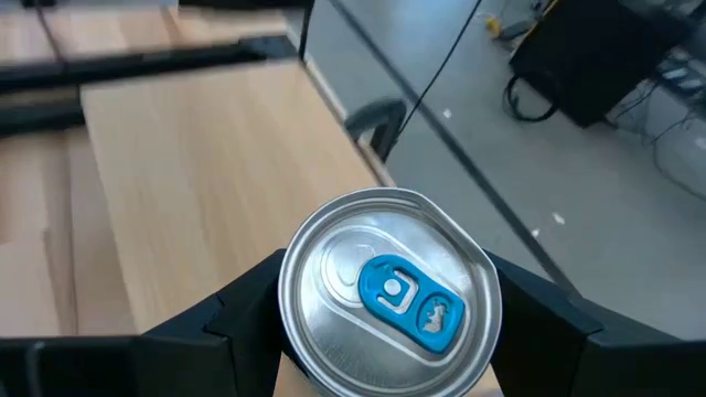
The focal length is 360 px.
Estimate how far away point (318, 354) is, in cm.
7.8
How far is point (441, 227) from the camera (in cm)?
9.2
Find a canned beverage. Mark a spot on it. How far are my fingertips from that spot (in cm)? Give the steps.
Where the fingertips would meet: pixel (385, 261), depth ≈ 10.9 cm
Canned beverage: pixel (391, 308), depth ≈ 8.1 cm
Ahead = object depth - fingertip depth = 8.1 - 10.9 = -2.8 cm
Right of the fingertips ≈ -0.1 cm
Down from the fingertips ≈ 0.6 cm
Total distance = √(ahead² + right² + down²) = √((-2.8)² + (-0.1)² + 0.6²) = 2.9 cm
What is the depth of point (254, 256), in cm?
24.4
